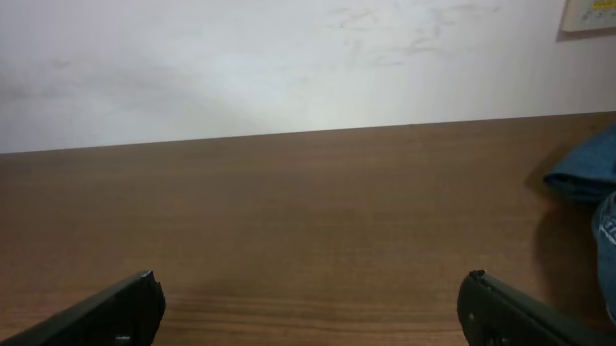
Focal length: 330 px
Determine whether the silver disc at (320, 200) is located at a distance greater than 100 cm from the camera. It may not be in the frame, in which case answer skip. skip
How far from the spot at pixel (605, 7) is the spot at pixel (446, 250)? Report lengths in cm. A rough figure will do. 49
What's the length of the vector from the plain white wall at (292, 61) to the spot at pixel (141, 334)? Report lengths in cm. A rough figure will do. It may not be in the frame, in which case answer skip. 54
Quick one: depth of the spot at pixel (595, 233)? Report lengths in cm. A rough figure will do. 27
